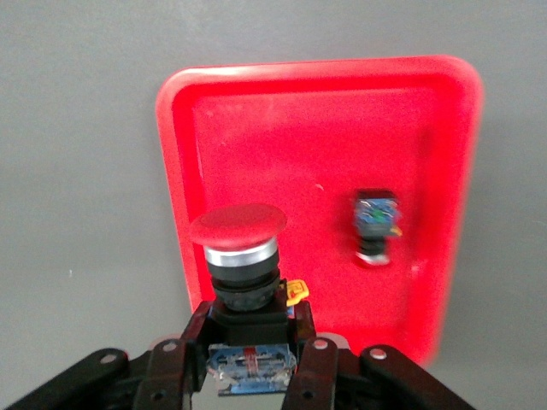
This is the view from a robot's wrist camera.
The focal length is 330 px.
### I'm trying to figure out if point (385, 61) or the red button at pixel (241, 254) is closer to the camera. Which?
the red button at pixel (241, 254)

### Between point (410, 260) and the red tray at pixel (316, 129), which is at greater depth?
point (410, 260)

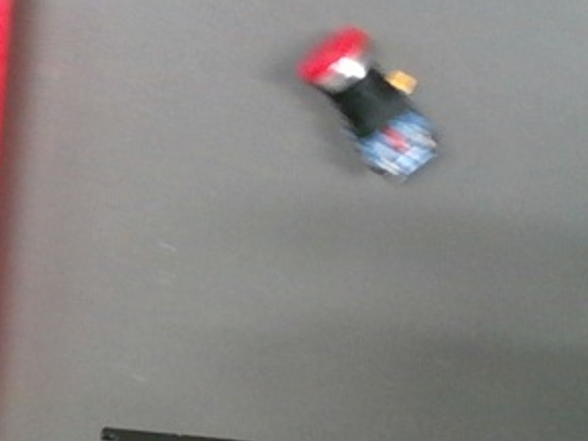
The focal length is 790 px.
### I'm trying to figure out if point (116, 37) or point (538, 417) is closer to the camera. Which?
point (116, 37)

